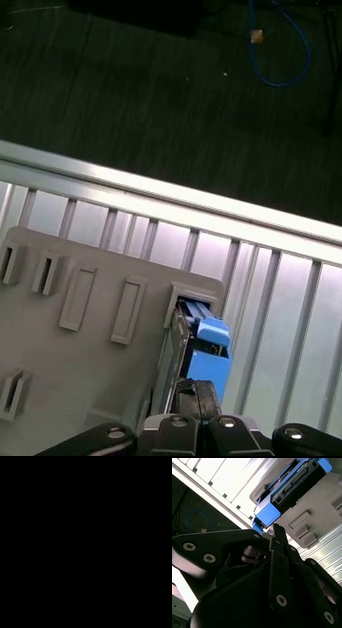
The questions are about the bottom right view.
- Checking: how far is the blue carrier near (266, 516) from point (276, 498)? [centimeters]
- 2.6 cm
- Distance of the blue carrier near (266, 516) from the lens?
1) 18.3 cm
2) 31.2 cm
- 1)
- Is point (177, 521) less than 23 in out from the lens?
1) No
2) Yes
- 1)
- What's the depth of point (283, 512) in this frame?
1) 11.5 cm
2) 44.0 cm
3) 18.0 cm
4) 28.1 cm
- 3)
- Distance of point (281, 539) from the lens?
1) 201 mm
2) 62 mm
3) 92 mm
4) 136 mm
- 4)
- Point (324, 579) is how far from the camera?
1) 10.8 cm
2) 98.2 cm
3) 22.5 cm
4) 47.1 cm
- 1)
